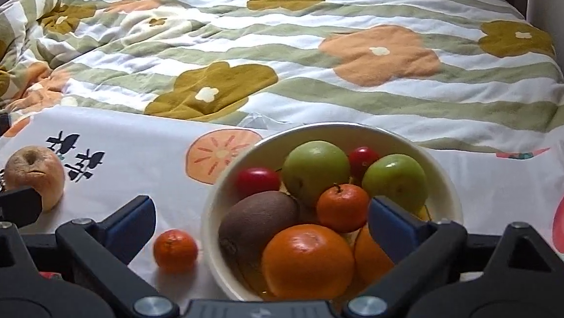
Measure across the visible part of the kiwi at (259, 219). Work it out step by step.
Physical size ≈ 6.5 cm
Edges: (227, 252), (286, 193)
Size in pixels = √((286 − 227)² + (252 − 193)²) = 83 px
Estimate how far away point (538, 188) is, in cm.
26.4
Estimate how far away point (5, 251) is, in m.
0.07
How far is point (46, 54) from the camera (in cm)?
109.4
